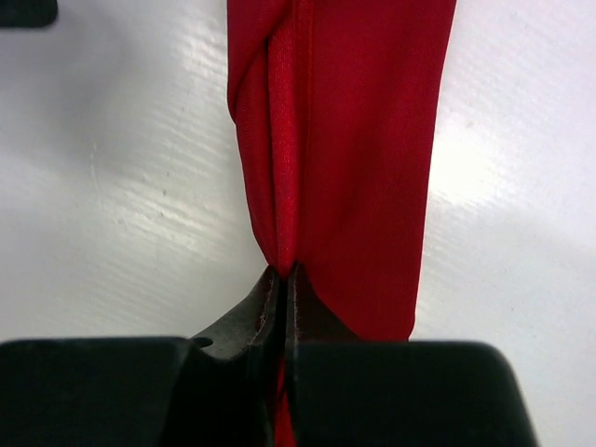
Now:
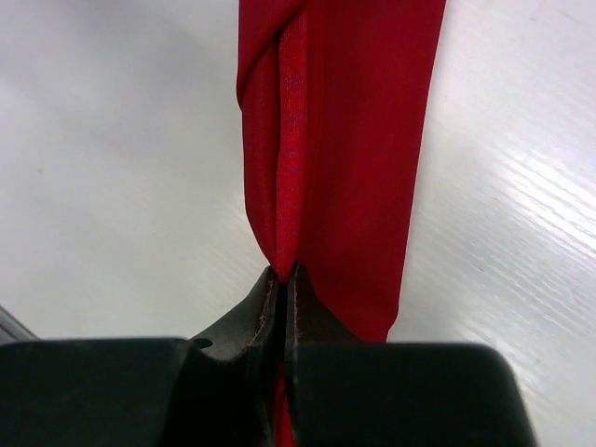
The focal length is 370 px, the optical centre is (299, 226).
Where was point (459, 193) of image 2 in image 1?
[217, 86]
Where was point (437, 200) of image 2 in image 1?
[195, 99]
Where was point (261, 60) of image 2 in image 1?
moved
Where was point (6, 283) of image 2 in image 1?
out of view
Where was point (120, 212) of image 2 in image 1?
out of view
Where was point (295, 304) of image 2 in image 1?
on the gripper
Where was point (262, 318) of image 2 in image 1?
on the gripper
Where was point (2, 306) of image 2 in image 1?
out of view
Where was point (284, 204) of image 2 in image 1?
moved
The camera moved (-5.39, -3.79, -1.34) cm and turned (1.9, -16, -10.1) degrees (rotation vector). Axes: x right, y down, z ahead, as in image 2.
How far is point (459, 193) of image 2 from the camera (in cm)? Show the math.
In image 1: (217, 86)
Lens distortion: small
Corrected for the turn = (217, 86) rotated by (-1.9, 16, 10.1) degrees = (345, 99)
Disparity in x = 345 - 459 = -114 px
Pixels from centre = 345 - 299 = 46 px
Depth = (focal length * move right - pixels from centre * move ahead) / disparity = (370 * (-5.39) - 46 * (-1.34)) / (-114) = (-1994.3 - (-61.64)) / (-114) = -1932.66 / (-114) = 17.0 cm
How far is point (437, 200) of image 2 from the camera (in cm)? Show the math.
In image 1: (195, 99)
Lens distortion: small
Corrected for the turn = (195, 99) rotated by (-1.9, 16, 10.1) degrees = (323, 109)
Disparity in x = 323 - 437 = -114 px
Pixels from centre = 323 - 299 = 24 px
Depth = (focal length * move right - pixels from centre * move ahead) / disparity = (370 * (-5.39) - 24 * (-1.34)) / (-114) = (-1994.3 - (-32.16)) / (-114) = -1962.14 / (-114) = 17.2 cm
